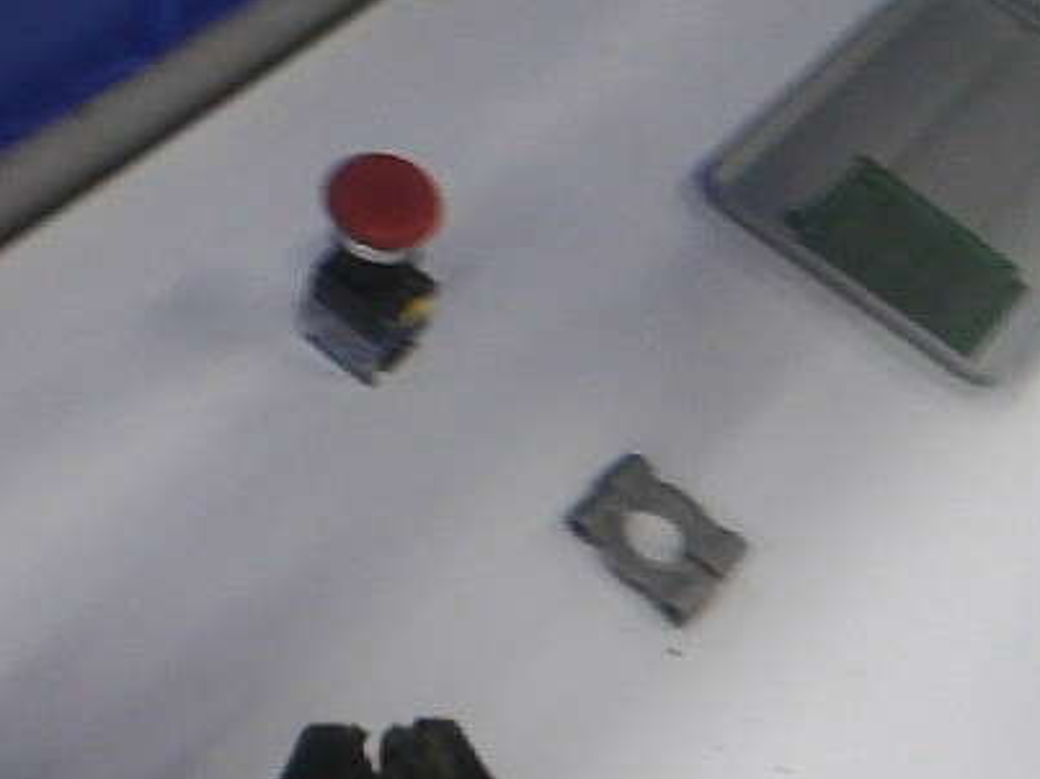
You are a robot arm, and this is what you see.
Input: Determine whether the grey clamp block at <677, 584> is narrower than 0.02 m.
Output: No
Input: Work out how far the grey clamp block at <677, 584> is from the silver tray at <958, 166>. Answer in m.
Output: 0.272 m
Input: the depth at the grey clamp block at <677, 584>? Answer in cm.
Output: 42.5 cm
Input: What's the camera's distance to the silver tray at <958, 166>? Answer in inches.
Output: 22.1 in
